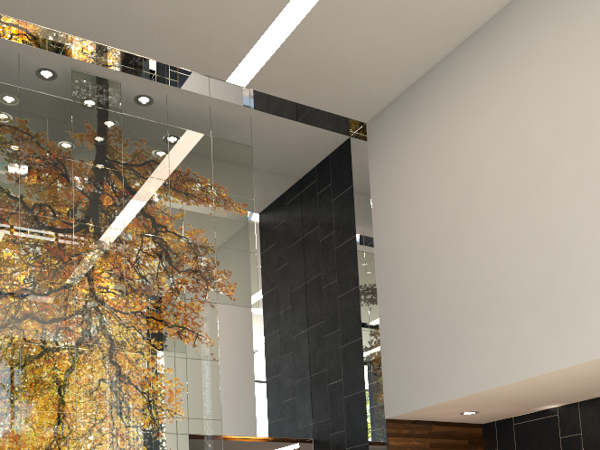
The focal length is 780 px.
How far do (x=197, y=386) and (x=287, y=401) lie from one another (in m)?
1.76

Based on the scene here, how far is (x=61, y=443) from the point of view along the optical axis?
6.29 meters

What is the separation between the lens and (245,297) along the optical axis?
774cm

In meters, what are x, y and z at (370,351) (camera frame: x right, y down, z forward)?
(0.72, 1.26, 7.97)

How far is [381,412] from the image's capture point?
760 centimetres

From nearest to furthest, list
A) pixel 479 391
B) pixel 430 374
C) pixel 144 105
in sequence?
pixel 479 391 → pixel 430 374 → pixel 144 105

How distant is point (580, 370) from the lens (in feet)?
19.3

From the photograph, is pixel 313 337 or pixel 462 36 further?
pixel 313 337

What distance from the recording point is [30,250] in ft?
22.4

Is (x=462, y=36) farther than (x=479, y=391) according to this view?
Yes

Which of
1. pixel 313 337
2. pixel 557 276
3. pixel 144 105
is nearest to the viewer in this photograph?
pixel 557 276

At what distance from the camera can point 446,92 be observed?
7.71 metres

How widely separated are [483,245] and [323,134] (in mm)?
2709

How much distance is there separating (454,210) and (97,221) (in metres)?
3.19

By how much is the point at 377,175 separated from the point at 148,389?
10.7ft

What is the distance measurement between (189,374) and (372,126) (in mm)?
3291

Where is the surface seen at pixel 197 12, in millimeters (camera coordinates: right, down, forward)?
(-836, -1659, 7133)

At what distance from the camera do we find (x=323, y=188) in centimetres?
934

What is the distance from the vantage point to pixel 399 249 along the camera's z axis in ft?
25.8

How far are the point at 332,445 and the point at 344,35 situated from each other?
3.97 m

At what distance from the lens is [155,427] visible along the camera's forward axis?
22.2 feet

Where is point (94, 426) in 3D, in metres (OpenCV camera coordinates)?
(-1.76, 1.67, 6.48)

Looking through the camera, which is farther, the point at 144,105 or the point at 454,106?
the point at 144,105
